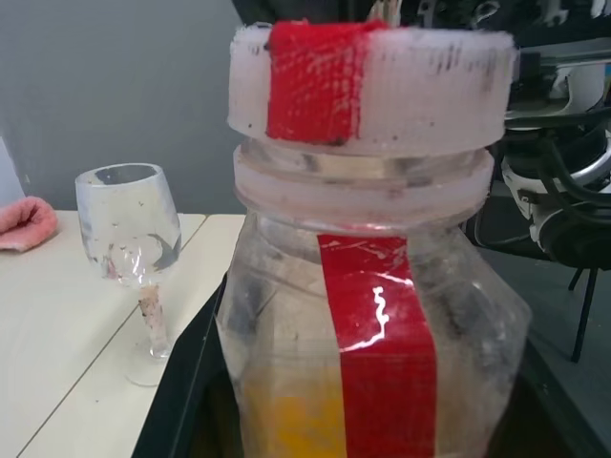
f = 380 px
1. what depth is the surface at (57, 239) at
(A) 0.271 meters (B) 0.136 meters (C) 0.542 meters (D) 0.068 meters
C
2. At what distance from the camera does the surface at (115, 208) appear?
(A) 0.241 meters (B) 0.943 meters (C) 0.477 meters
A
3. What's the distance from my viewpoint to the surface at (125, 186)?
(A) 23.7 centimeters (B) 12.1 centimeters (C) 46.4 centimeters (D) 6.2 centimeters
A
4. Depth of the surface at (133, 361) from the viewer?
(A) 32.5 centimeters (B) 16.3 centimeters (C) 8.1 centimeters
A
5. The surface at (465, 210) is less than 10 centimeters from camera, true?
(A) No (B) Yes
B
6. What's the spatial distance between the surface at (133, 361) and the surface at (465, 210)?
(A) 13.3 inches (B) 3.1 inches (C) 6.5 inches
A
